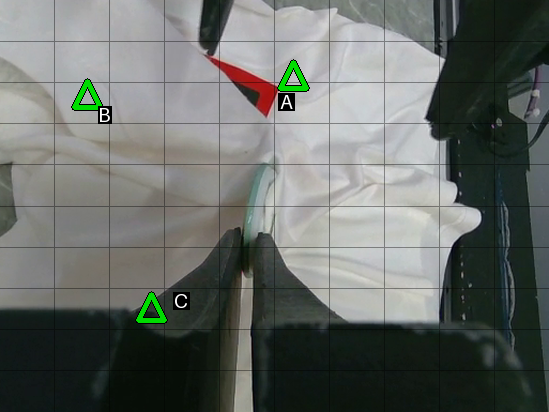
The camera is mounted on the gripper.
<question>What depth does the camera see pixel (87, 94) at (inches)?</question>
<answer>8.0</answer>
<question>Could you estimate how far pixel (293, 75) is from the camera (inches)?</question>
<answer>13.3</answer>
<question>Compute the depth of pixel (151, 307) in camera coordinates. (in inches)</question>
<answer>3.2</answer>
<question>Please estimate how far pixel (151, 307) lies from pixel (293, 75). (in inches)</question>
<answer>11.4</answer>
